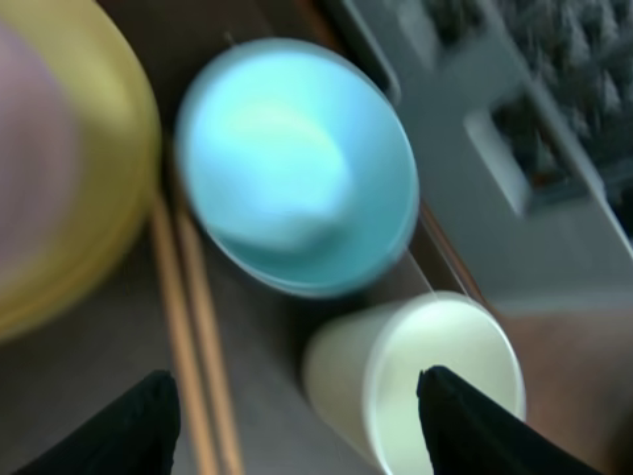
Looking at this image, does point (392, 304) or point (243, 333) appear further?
point (392, 304)

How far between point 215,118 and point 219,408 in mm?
143

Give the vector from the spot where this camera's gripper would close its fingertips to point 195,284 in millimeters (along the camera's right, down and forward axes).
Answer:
(-55, -10, 119)

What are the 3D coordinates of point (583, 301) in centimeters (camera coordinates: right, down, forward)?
(14.9, 3.6, 24.5)

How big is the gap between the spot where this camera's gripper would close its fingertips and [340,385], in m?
0.095

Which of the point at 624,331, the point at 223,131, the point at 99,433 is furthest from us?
the point at 624,331

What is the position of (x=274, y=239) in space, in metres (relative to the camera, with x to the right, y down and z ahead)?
(-0.023, 0.001, 0.236)

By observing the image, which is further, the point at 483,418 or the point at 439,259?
the point at 439,259

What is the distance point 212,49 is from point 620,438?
1.272 ft

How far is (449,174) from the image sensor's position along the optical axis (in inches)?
10.28

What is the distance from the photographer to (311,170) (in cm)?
25.2

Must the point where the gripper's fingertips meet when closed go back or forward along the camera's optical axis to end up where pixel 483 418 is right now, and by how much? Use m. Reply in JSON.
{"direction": "back", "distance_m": 0.027}

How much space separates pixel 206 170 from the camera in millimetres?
220

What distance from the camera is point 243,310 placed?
224 mm

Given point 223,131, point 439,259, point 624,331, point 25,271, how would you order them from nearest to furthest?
point 25,271 < point 223,131 < point 439,259 < point 624,331

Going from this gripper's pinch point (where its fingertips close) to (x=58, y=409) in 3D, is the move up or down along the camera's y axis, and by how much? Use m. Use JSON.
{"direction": "down", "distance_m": 0.042}

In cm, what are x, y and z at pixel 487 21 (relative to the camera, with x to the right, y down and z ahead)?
(7.8, -9.9, 20.0)

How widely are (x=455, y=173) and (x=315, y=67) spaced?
10.3 cm

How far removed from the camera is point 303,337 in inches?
9.27

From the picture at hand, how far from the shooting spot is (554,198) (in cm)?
22.7

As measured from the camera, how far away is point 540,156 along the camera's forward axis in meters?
0.231

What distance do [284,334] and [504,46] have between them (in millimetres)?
177

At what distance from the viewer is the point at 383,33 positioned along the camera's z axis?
24.1 centimetres

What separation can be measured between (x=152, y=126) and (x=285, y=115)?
7.4 cm

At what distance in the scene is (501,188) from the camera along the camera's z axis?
0.242 metres

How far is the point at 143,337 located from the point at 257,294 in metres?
0.061

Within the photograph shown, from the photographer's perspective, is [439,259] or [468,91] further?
[439,259]
